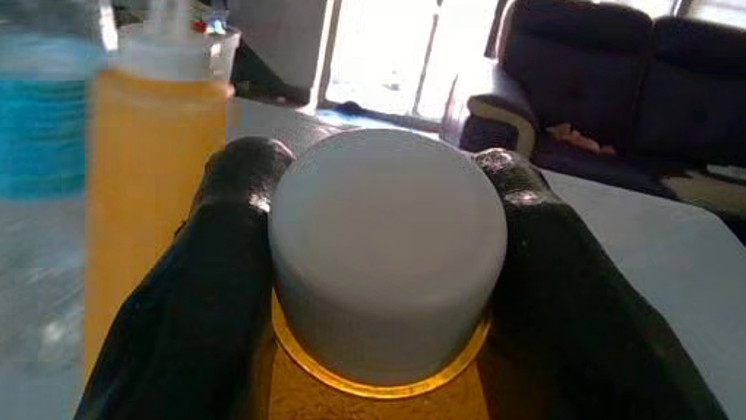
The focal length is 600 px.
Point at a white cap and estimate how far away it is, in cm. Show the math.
Pixel: (388, 230)
Edge pixels: (387, 130), (387, 385)
Apparent size = 385 − 130 = 255 px
Actual size ≈ 3.1 cm
Depth = focal length × actual size / apparent size = 600 × 3.1 / 255 = 7.3 cm
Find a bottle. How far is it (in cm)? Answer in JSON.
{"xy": [28, 18], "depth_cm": 21.2}
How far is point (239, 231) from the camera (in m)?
0.07
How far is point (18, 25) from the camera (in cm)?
21.1
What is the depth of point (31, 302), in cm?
25.4
